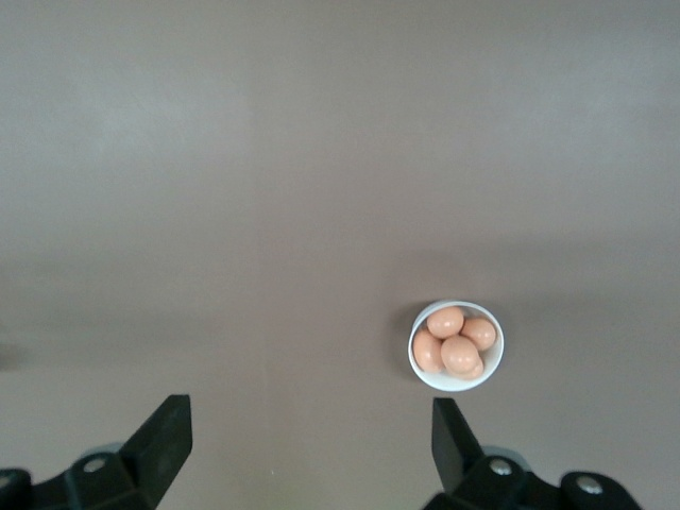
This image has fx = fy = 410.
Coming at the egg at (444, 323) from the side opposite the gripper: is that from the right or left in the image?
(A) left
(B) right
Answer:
(B)
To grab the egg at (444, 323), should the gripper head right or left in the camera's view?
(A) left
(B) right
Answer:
(B)
